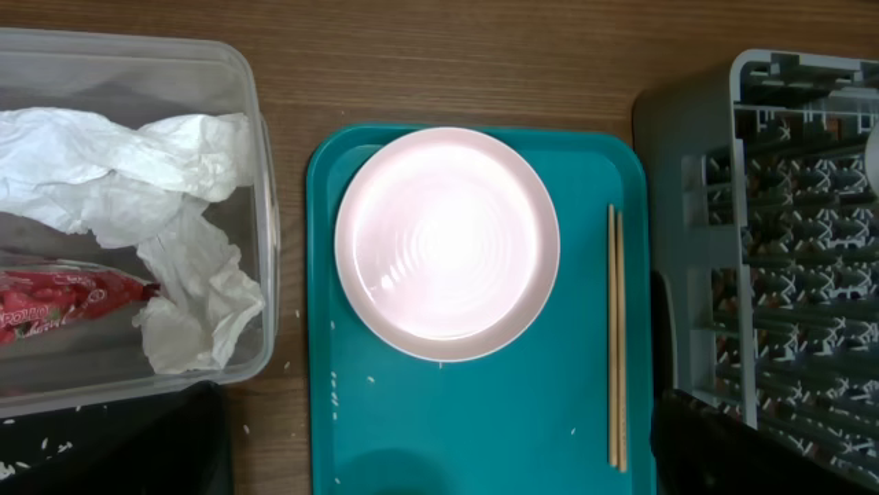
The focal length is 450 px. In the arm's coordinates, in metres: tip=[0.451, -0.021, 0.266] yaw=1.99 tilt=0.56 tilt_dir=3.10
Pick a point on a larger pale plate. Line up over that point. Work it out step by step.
Larger pale plate: pixel (447, 224)
Going straight down, the gripper lands at: (347, 305)
Error right in the picture ≈ 0.081 m
Error up in the picture ≈ 0.066 m
Picture right, in the arm's axes = (cos(yaw), sin(yaw)) = (cos(1.99), sin(1.99)) = (-0.407, 0.913)
Picture up, in the arm's axes = (-sin(yaw), cos(yaw)) = (-0.913, -0.407)
Move = error right * picture right + error up * picture up = 0.081 * (-0.407, 0.913) + 0.066 * (-0.913, -0.407) = (-0.093, 0.047) m
New position = tip + move = (0.451, -0.021) + (-0.093, 0.047) = (0.358, 0.026) m
Distance to move = sqrt((-0.093)^2 + 0.047^2) = 0.104 m
Lined up to begin with (within 0.02 m)? 0.104 >= 0.02, so no
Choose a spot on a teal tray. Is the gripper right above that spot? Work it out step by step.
Teal tray: pixel (484, 426)
Going straight down, the gripper lands at: (347, 305)
Error right in the picture ≈ 0.117 m
Error up in the picture ≈ -0.107 m
Picture right, in the arm's axes = (cos(yaw), sin(yaw)) = (cos(1.99), sin(1.99)) = (-0.407, 0.913)
Picture up, in the arm's axes = (-sin(yaw), cos(yaw)) = (-0.913, -0.407)
Move = error right * picture right + error up * picture up = 0.117 * (-0.407, 0.913) + (-0.107) * (-0.913, -0.407) = (0.050, 0.150) m
New position = tip + move = (0.451, -0.021) + (0.050, 0.150) = (0.501, 0.129) m
Distance to move = sqrt(0.050^2 + 0.150^2) = 0.158 m
Lined up (within 0.02 m)? 0.158 >= 0.02, so no
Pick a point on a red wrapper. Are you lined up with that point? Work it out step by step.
Red wrapper: pixel (59, 293)
Going straight down, the gripper lands at: (347, 305)
Error right in the picture ≈ -0.161 m
Error up in the picture ≈ 0.014 m
Picture right, in the arm's axes = (cos(yaw), sin(yaw)) = (cos(1.99), sin(1.99)) = (-0.407, 0.913)
Picture up, in the arm's axes = (-sin(yaw), cos(yaw)) = (-0.913, -0.407)
Move = error right * picture right + error up * picture up = -0.161 * (-0.407, 0.913) + 0.014 * (-0.913, -0.407) = (0.053, -0.153) m
New position = tip + move = (0.451, -0.021) + (0.053, -0.153) = (0.504, -0.174) m
Distance to move = sqrt(0.053^2 + (-0.153)^2) = 0.162 m
Lined up (within 0.02 m)? 0.162 >= 0.02, so no
